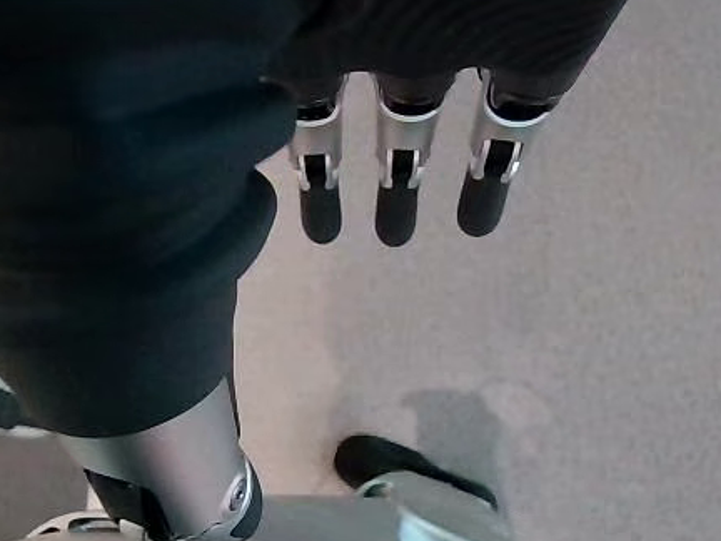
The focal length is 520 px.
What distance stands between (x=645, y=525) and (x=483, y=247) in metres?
0.359

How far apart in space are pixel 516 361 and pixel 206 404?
560 millimetres

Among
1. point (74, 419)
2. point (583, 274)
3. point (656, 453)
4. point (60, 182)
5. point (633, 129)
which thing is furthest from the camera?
point (633, 129)

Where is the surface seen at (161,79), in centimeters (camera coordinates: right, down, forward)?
(-2.3, -2.2, 6.3)

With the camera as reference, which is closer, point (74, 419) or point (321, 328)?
point (74, 419)

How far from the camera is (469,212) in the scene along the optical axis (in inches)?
7.70

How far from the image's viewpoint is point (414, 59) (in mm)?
94

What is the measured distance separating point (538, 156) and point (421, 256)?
194 millimetres

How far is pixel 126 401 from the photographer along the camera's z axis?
0.099 m

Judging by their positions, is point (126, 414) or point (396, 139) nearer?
point (126, 414)

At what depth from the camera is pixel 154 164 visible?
0.068 m

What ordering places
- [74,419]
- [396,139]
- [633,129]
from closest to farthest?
[74,419]
[396,139]
[633,129]

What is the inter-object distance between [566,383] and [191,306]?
0.593 m

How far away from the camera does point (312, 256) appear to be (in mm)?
719

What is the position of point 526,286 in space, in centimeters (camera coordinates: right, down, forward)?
(20.2, 2.2, 65.1)

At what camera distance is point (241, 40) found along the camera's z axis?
0.222 ft

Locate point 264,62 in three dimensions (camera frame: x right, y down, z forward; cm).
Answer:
(-1.3, -2.7, 7.5)

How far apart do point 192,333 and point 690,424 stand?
2.071ft

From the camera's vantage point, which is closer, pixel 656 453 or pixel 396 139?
pixel 396 139

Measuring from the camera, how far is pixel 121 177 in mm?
66

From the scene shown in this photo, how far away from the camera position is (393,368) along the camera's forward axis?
64.5 centimetres

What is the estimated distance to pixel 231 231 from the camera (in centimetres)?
8.5
